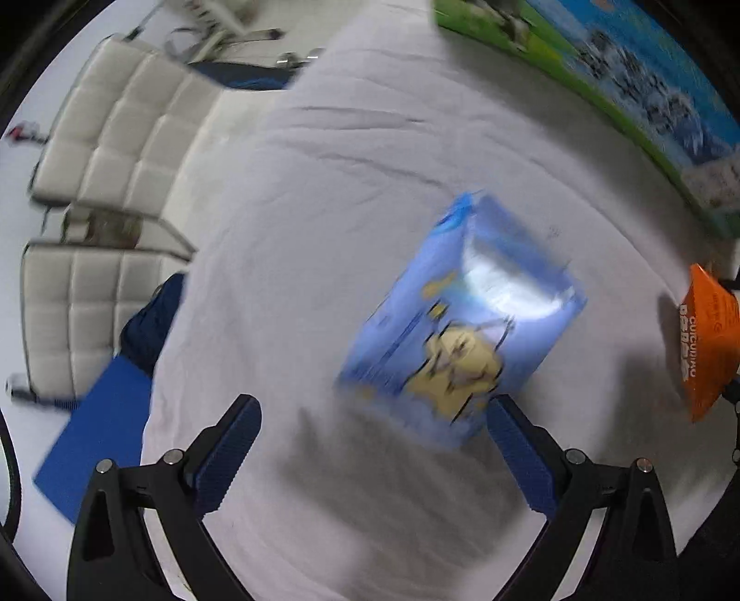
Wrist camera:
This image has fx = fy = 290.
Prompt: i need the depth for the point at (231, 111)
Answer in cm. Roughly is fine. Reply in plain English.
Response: The camera is 50 centimetres from the point at (231, 111).

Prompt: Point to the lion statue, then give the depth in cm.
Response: This photo doesn't show any lion statue.

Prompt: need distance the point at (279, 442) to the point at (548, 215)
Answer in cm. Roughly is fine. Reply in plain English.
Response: Close to 20 centimetres.

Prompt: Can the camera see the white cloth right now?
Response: Yes

